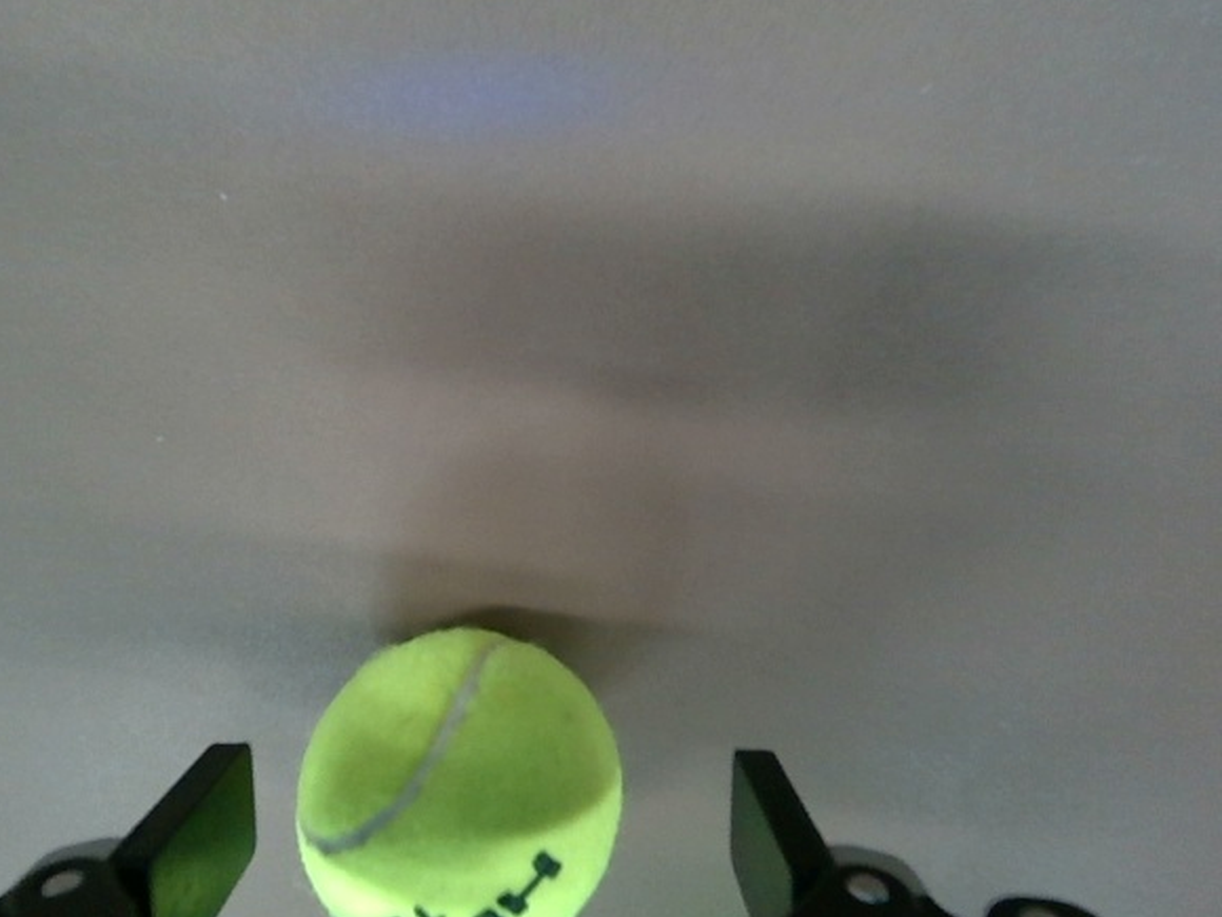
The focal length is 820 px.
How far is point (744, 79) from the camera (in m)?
0.131
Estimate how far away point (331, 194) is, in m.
0.141
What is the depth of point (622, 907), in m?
0.239
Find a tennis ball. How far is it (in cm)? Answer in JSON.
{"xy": [460, 804], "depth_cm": 14.0}
